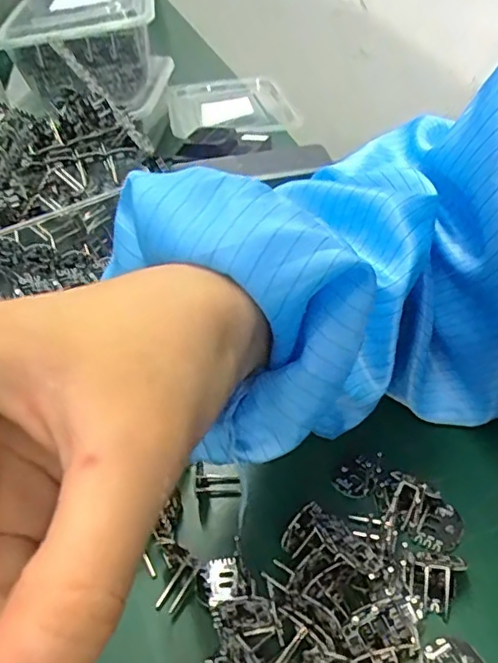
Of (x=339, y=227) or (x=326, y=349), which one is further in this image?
(x=339, y=227)

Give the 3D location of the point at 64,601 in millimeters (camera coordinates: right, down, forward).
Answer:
(-29, 43, 90)

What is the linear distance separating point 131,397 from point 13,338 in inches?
1.04

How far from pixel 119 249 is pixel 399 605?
0.172 meters

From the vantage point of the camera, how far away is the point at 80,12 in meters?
0.571

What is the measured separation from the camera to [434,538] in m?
0.245

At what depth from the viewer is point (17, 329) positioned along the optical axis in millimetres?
116

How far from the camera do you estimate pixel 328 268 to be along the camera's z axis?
0.148 meters

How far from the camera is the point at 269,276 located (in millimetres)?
147

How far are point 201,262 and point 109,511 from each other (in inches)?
2.78

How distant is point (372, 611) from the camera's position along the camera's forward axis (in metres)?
0.207

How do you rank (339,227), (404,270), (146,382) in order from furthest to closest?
(339,227) > (404,270) > (146,382)

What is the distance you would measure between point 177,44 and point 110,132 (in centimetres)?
70.7

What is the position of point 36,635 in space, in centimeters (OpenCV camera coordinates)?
(-3.3, 4.7, 8.8)

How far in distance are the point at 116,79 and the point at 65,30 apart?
0.190 ft

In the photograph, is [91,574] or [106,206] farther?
[106,206]

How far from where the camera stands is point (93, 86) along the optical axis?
1.508 feet

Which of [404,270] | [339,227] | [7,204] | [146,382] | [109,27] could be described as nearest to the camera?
[146,382]

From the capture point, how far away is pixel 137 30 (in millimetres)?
554

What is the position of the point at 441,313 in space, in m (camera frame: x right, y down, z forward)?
(0.091, -0.009, 0.271)

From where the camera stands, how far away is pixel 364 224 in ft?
0.772

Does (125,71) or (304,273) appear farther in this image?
(125,71)

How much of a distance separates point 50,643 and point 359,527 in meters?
0.189
